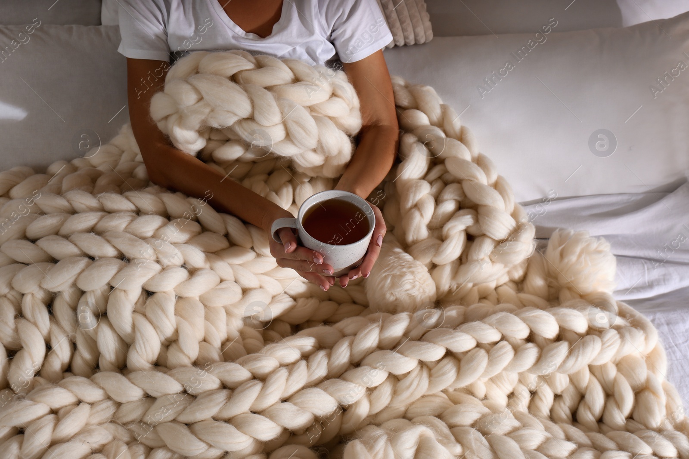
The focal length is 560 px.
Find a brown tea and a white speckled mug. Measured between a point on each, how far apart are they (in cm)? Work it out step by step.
Brown tea: pixel (336, 221), depth ≈ 72.6 cm
White speckled mug: pixel (330, 251), depth ≈ 66.2 cm
Offset across the image ≈ 3.5 cm
Depth offset = 72.6 - 66.2 = 6.4 cm
Straight-line distance = sqrt(offset across the image^2 + depth offset^2) = sqrt(3.5^2 + 6.4^2) = 7.3 cm
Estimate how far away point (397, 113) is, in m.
0.95
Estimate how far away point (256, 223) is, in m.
0.78
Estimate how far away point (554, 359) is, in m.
0.72
